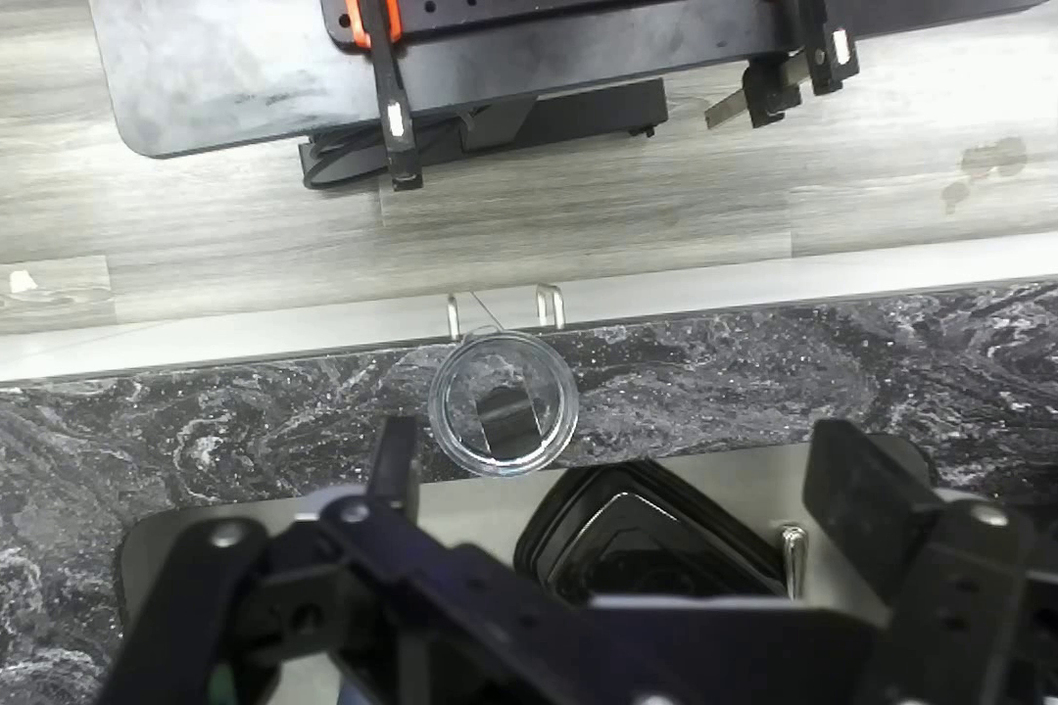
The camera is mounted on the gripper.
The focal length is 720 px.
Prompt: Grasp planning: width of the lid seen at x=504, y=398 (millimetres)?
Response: Approximately 88 millimetres

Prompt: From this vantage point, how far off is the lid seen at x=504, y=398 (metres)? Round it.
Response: Approximately 0.43 metres

